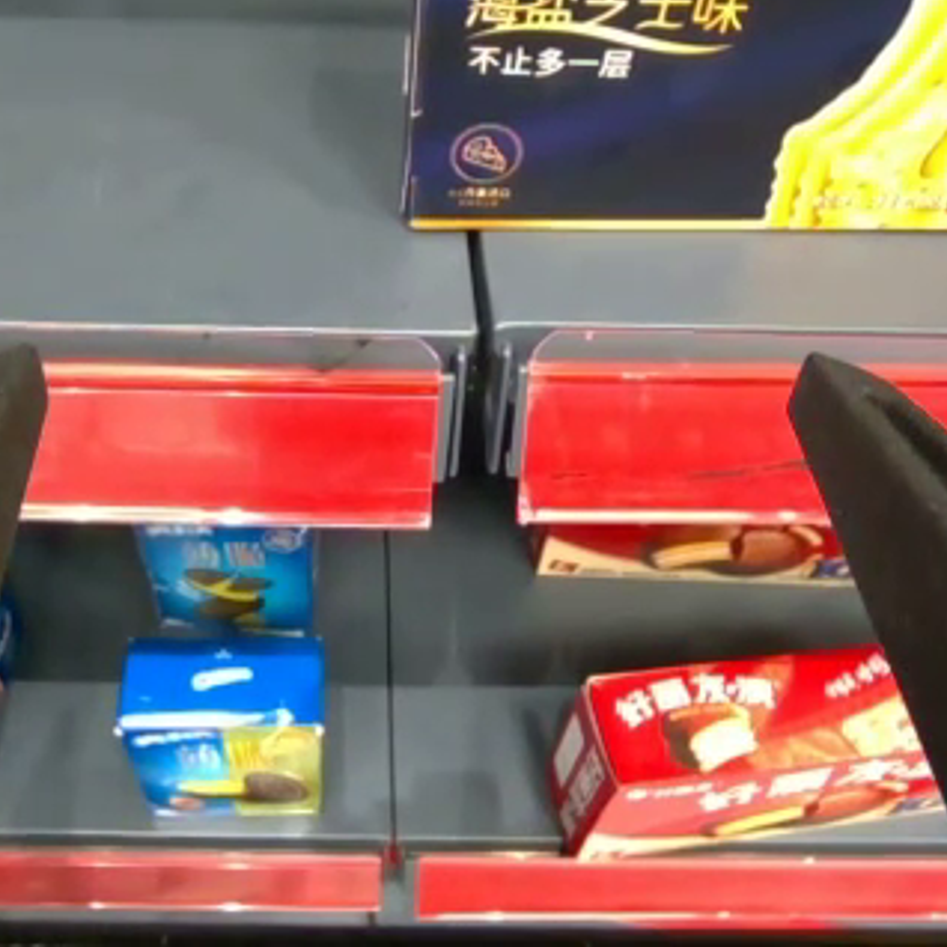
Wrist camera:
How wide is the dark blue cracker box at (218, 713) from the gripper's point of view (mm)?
Probably around 93mm.
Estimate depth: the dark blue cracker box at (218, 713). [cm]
Close to 44.4cm.
